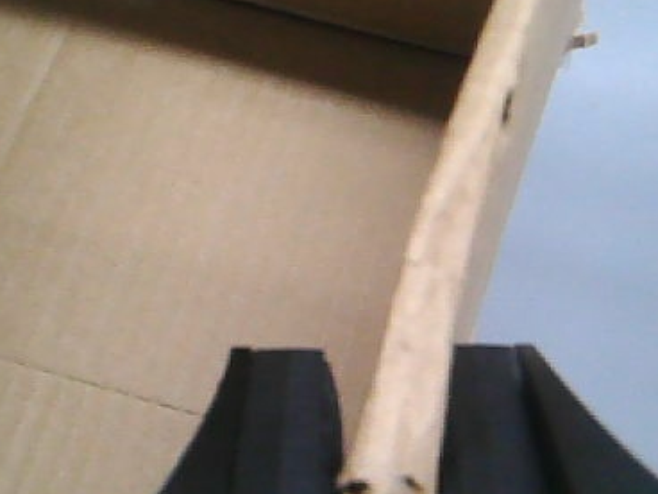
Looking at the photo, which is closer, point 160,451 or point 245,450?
point 245,450

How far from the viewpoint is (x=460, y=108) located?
0.110 meters

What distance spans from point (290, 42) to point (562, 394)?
0.259 meters

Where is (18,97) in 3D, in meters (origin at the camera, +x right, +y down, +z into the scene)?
(-0.116, -0.056, 0.336)

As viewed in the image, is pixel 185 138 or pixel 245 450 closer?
pixel 245 450

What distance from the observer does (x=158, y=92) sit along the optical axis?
1.086 feet

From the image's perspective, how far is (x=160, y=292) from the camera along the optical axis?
30.5 centimetres

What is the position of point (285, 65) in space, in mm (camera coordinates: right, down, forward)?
(-17, -69, 333)

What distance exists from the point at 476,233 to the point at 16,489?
0.227 m

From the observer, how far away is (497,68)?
0.109 m

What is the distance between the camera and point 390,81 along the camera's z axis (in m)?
0.331

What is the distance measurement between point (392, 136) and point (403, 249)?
0.142 feet

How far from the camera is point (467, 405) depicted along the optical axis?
0.098m

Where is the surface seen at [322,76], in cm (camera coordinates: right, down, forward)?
(-0.3, -6.4, 33.1)

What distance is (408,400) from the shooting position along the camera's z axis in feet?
0.306

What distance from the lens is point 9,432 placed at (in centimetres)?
29.5

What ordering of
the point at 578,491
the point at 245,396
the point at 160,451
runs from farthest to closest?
the point at 160,451 → the point at 245,396 → the point at 578,491

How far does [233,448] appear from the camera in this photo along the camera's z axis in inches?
3.67

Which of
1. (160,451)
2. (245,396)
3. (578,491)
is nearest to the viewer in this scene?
(578,491)

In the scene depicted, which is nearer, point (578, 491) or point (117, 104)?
point (578, 491)

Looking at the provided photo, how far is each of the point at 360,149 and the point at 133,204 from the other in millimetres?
83

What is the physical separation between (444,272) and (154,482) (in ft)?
0.678

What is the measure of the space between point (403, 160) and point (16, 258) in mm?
138
